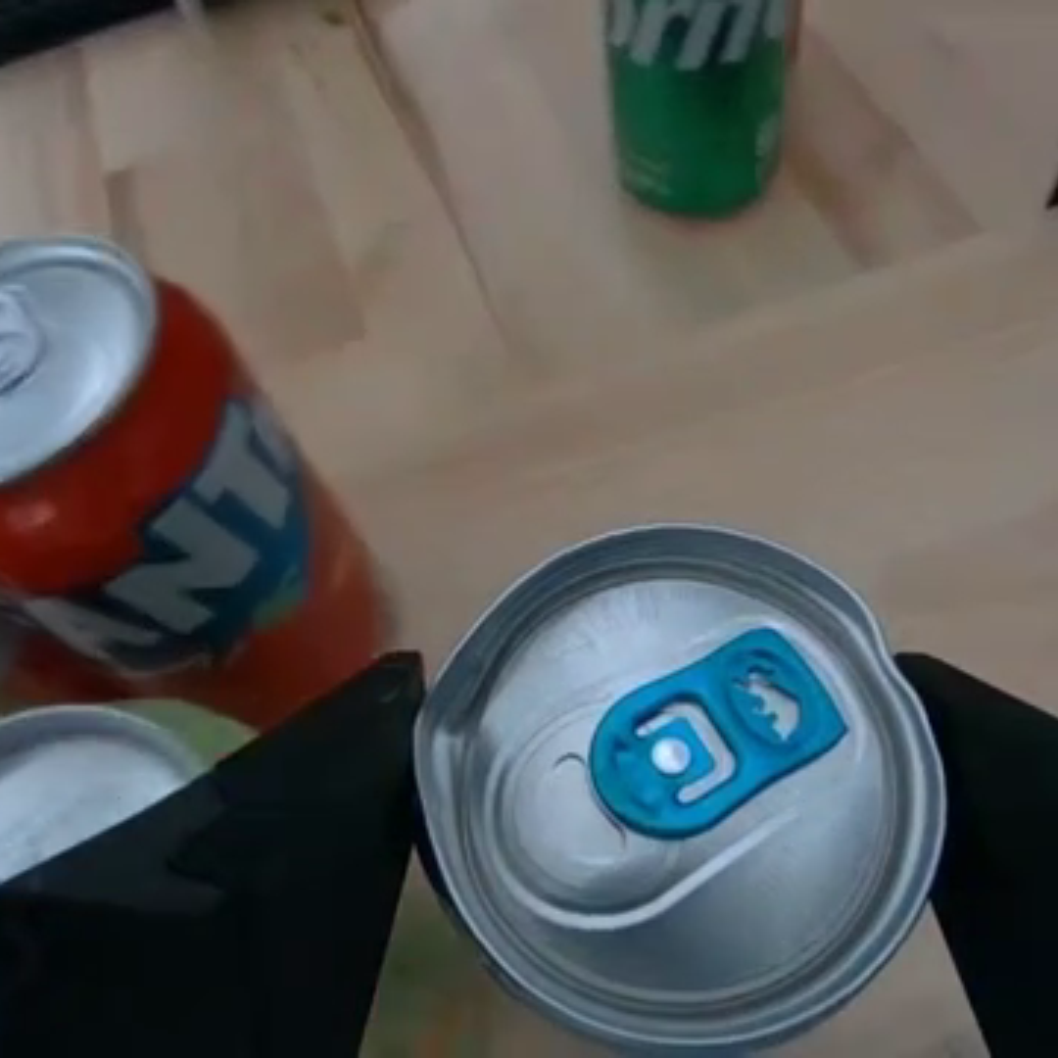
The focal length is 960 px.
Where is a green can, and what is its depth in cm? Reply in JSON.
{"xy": [695, 48], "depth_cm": 30.4}
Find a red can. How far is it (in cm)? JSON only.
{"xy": [60, 436], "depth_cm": 14.6}
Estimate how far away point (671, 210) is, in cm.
36.8
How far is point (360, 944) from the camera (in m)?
0.08
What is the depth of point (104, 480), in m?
0.15
